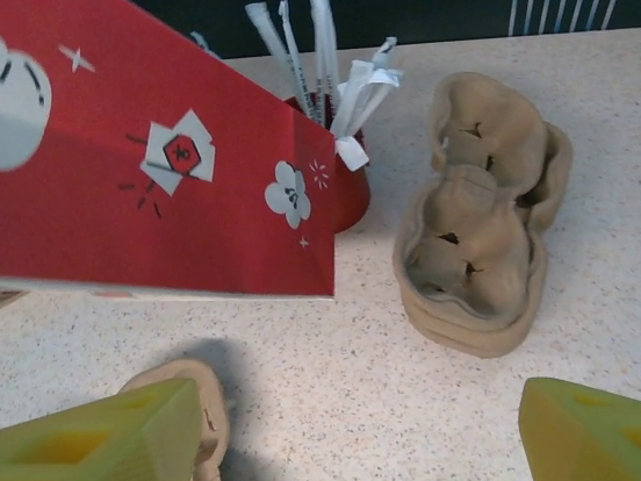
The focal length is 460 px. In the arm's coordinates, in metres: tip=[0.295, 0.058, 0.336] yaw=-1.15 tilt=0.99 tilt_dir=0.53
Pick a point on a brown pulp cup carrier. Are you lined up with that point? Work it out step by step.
Brown pulp cup carrier: pixel (470, 255)
Where the gripper would land, going straight down: (426, 468)
Error right in the picture ≈ 0.052 m
Error up in the picture ≈ 0.151 m
Picture right, in the arm's axes = (cos(yaw), sin(yaw)) = (cos(-1.15), sin(-1.15)) = (0.408, -0.913)
Picture up, in the arm's axes = (-sin(yaw), cos(yaw)) = (0.913, 0.408)
Move = error right × picture right + error up × picture up = 0.052 × (0.408, -0.913) + 0.151 × (0.913, 0.408) = (0.159, 0.014) m
New position = tip + move = (0.295, 0.058) + (0.159, 0.014) = (0.454, 0.072) m
Length of the move = √(0.159² + 0.014²) = 0.160 m
Lined up (within 0.02 m)? 0.160 ≥ 0.02, so no
